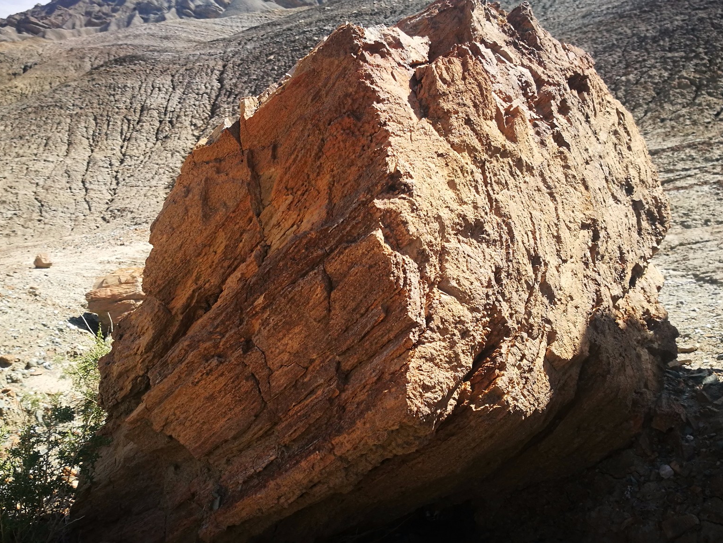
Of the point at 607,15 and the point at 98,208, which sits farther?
the point at 607,15

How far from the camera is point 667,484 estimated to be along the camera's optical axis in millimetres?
4862

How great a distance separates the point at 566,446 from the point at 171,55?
2905 cm

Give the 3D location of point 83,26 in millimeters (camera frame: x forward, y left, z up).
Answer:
(66901, 28288, 24914)

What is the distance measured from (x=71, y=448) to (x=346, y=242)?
3052 millimetres

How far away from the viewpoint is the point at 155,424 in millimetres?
4618

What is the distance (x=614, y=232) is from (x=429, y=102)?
8.11 ft

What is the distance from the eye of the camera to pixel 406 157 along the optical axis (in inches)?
156

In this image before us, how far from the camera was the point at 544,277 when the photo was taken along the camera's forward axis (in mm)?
4587

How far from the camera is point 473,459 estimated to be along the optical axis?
4.33 metres

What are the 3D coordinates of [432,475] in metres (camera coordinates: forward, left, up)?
(4.40, -0.47, -1.35)

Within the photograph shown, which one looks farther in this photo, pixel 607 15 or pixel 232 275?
pixel 607 15

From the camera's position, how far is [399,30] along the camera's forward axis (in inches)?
201

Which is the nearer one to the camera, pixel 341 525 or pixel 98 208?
pixel 341 525

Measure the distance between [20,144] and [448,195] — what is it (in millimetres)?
23026

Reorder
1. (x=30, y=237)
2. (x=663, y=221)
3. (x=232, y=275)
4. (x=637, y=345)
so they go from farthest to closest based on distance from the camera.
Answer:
(x=30, y=237) > (x=663, y=221) > (x=637, y=345) > (x=232, y=275)

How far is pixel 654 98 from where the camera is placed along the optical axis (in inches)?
734

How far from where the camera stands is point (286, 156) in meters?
4.44

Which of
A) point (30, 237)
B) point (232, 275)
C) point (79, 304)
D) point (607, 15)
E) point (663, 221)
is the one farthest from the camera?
point (607, 15)

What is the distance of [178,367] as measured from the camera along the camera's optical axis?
175 inches

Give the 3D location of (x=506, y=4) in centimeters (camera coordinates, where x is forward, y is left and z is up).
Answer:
(2955, -640, 1181)

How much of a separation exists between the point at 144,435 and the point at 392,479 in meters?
1.89

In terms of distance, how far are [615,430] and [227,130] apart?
3.69 m
